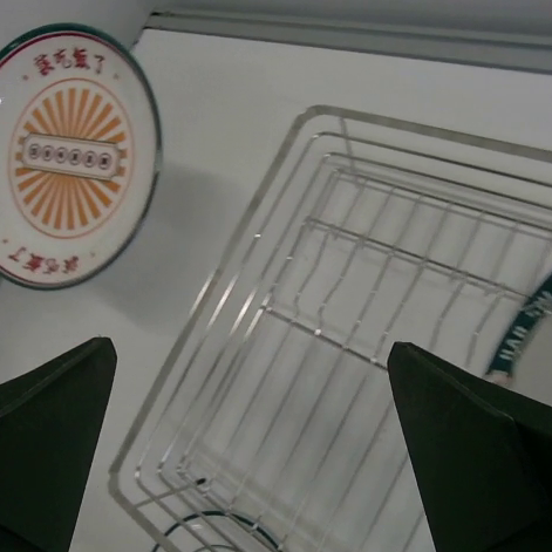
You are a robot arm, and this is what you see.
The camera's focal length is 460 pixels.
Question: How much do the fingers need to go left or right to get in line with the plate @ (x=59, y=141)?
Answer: left 14.8 cm

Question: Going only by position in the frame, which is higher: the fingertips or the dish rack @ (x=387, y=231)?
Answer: the dish rack @ (x=387, y=231)

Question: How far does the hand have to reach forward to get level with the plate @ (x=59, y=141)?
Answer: ~23.8 cm

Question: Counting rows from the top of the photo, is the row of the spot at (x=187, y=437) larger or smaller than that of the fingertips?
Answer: larger

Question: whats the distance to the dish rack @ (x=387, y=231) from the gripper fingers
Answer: ~36.6 cm

